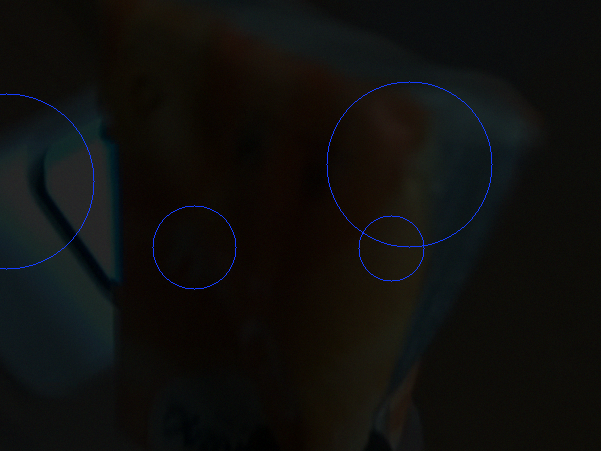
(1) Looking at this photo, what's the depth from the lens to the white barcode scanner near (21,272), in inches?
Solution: 10.9 inches.
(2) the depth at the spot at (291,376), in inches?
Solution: 3.2 inches.
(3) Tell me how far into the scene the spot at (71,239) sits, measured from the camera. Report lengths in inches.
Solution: 10.6 inches.
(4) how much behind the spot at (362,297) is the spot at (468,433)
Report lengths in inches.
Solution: 14.0 inches.
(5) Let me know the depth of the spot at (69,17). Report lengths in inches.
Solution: 15.1 inches.
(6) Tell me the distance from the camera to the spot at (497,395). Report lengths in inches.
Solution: 15.7 inches.
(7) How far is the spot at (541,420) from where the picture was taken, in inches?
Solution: 15.4 inches.
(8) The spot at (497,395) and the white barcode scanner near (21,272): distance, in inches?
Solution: 10.7 inches.
